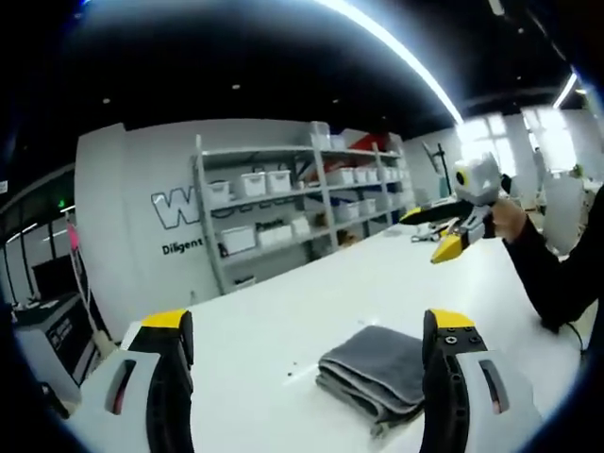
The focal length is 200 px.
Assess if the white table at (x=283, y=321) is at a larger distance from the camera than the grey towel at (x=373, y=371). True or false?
True.
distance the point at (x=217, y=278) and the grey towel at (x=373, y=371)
2.46 m.
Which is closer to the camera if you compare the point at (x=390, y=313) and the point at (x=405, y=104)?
The point at (x=390, y=313).
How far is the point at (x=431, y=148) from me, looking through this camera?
4.85 m.
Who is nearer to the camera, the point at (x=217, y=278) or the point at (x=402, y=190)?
The point at (x=217, y=278).
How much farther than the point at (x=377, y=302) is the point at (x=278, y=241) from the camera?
1.98 m.
